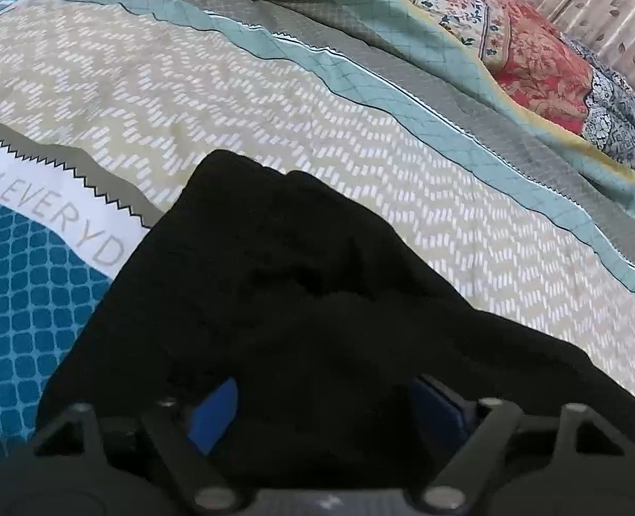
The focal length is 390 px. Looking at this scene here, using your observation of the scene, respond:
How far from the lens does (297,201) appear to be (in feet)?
0.681

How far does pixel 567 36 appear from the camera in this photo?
0.684m

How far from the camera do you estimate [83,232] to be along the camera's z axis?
0.187 m

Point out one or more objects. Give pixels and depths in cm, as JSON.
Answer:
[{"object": "patterned bedspread", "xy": [226, 90], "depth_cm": 32.8}, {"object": "folded quilt", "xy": [502, 38], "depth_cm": 51.9}]

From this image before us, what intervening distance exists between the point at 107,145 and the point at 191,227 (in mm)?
118

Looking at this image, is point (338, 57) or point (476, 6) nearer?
point (338, 57)

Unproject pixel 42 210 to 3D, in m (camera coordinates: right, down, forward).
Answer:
(-0.157, -0.031, 0.181)

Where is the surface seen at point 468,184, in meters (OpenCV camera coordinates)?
(0.162, -0.083, 0.396)

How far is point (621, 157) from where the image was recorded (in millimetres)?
611

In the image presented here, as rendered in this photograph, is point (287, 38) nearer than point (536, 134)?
Yes

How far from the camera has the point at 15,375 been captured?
127mm

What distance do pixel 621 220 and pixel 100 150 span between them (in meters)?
0.799

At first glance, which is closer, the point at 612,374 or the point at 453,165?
the point at 612,374

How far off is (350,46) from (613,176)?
0.567m

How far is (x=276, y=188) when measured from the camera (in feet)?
0.676

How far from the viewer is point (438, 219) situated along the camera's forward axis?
338mm

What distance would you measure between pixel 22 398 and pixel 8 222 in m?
0.104

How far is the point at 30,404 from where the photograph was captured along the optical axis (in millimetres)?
123
